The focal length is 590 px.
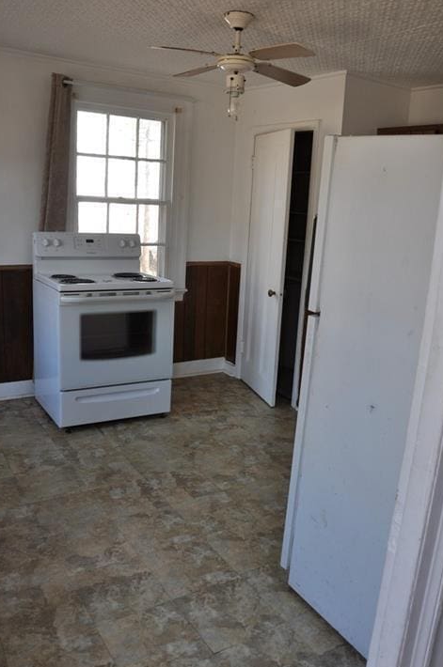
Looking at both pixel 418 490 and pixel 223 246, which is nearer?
pixel 418 490

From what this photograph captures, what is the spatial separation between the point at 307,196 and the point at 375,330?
2835 millimetres

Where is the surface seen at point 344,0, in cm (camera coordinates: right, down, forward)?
(52, -141, 250)

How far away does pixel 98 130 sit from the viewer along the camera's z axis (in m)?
4.19

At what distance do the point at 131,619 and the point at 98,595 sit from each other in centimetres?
19

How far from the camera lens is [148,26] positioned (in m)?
3.08

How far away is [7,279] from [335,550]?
2946 millimetres

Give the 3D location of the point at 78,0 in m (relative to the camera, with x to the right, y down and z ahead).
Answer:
(-0.66, -1.53, 2.73)

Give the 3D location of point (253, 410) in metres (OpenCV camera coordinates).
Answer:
(0.24, 0.57, 4.31)

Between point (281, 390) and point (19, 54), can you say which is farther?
point (281, 390)

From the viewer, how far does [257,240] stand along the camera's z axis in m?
4.55

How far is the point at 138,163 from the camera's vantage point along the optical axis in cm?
441

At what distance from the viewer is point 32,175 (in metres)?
4.03

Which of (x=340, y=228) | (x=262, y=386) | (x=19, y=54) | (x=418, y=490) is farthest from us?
(x=262, y=386)

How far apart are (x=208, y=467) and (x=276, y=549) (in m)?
0.85

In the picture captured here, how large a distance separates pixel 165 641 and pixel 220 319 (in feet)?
10.8

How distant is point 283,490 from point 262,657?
1.20m

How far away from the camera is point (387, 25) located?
9.18ft

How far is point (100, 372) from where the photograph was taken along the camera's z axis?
12.3ft

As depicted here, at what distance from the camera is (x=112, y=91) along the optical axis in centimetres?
415

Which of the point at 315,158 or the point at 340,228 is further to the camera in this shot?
the point at 315,158

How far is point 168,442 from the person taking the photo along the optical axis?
145 inches

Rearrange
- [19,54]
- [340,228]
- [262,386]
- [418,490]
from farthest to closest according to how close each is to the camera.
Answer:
[262,386], [19,54], [340,228], [418,490]
